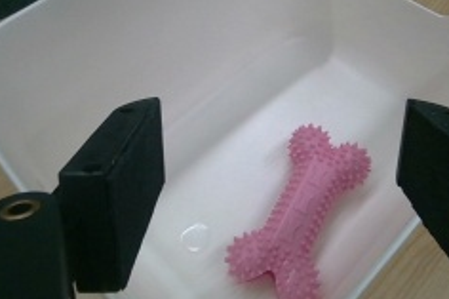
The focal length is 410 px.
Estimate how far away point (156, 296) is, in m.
0.250
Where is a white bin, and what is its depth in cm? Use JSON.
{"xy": [231, 21], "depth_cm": 31.4}
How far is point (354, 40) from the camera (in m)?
0.343
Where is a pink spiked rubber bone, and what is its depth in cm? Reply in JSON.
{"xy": [271, 252], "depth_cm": 24.0}
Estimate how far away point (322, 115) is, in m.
0.333
